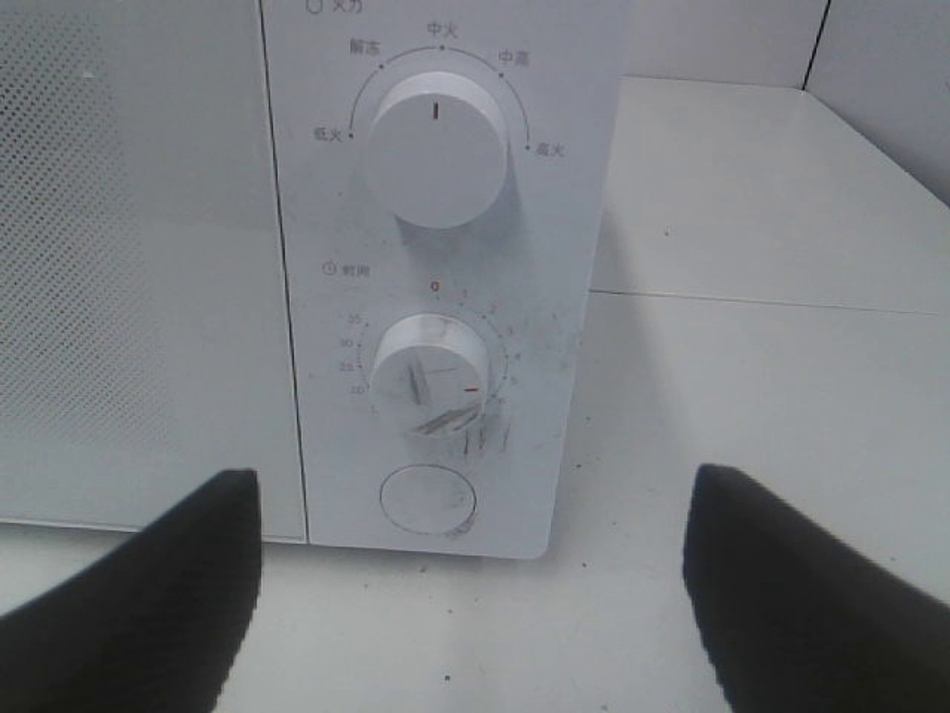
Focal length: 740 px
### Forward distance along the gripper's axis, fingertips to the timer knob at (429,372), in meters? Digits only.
0.105

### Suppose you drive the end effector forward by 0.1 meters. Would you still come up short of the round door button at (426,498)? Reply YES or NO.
YES

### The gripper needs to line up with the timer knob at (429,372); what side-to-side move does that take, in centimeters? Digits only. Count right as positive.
-1.2

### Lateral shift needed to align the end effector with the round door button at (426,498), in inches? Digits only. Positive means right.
-0.6

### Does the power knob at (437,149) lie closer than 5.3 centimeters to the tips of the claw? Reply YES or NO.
NO

